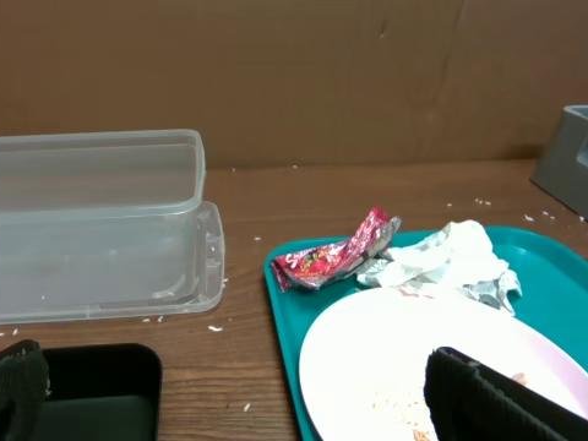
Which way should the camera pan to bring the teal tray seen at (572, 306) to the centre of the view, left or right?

right

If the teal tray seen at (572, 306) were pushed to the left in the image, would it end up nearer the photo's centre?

yes

